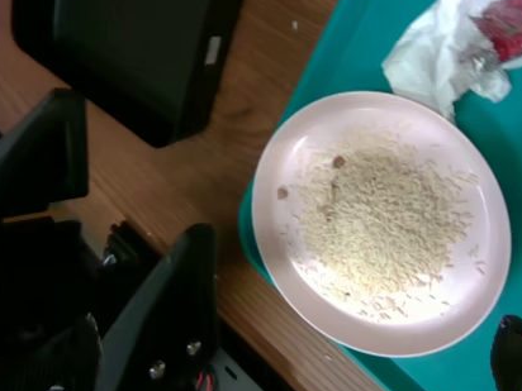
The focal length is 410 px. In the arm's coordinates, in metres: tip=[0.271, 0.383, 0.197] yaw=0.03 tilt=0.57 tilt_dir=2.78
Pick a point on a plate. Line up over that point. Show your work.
Plate: pixel (378, 111)
Spot straight below the gripper: (455, 183)
Offset right in the picture ≈ -0.052 m
Offset up in the picture ≈ 0.044 m
Picture right, in the arm's axes = (cos(yaw), sin(yaw)) = (cos(0.03), sin(0.03)) = (1.000, 0.030)
Picture up, in the arm's axes = (-sin(yaw), cos(yaw)) = (-0.030, 1.000)
Move = offset right × picture right + offset up × picture up = -0.052 × (1.000, 0.030) + 0.044 × (-0.030, 1.000) = (-0.053, 0.042) m
Goal = tip + move = (0.271, 0.383) + (-0.053, 0.042) = (0.218, 0.425) m
Length of the move = √((-0.053)² + 0.042²) = 0.068 m
Lined up to begin with (within 0.02 m)? 0.068 ≥ 0.02, so no
